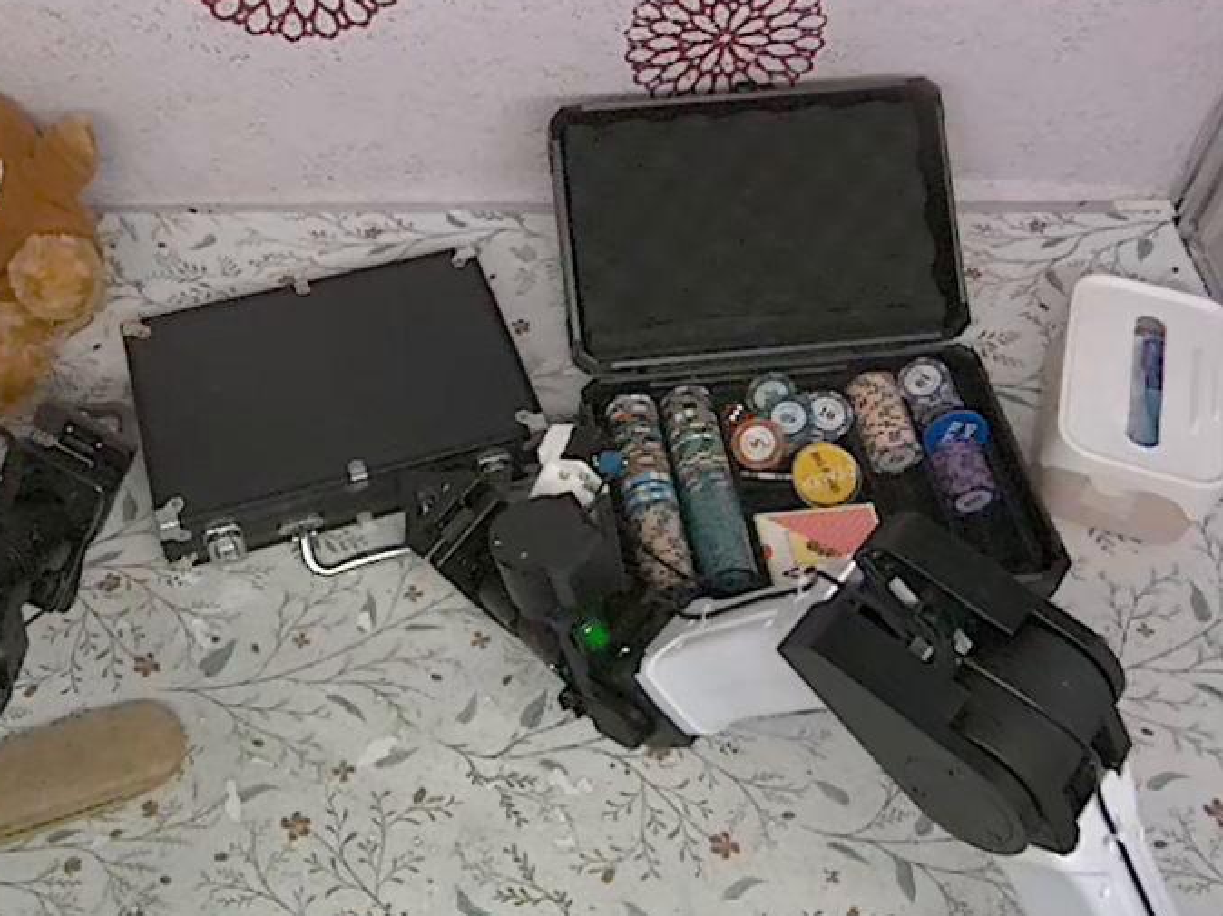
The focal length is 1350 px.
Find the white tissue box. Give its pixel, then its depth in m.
(1147, 387), 1.048 m
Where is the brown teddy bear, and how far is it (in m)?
(9, 225), 1.112 m
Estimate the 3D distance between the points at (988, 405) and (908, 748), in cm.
53.8
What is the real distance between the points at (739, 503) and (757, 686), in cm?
33.7
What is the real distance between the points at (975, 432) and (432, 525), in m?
0.43
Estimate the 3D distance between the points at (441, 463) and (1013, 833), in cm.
52.0
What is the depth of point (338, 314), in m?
1.10
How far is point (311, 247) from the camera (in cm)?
122.0
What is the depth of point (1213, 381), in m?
1.01
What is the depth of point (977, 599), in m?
0.59
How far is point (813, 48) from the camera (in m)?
1.16
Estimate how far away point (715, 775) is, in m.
0.91
